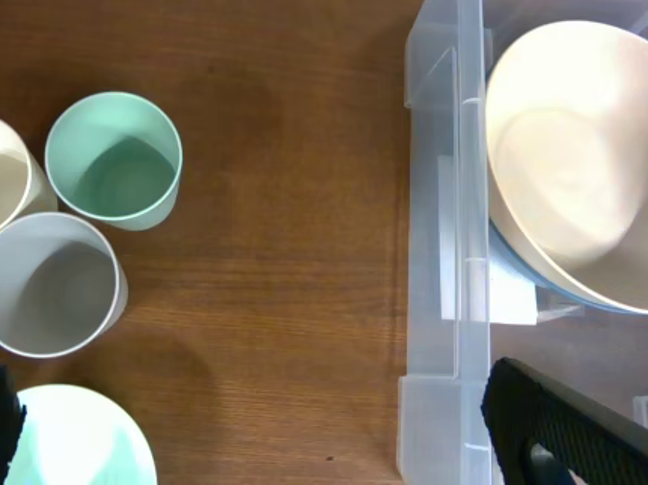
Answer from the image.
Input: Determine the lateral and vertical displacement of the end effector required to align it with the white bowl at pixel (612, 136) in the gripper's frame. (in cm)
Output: 27.0 right, 3.6 down
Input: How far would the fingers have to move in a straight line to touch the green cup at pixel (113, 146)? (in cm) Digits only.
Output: 27.9
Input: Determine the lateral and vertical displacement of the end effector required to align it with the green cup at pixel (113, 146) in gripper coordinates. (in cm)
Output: 10.1 left, 3.5 down
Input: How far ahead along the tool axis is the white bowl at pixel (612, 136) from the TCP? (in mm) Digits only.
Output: 288
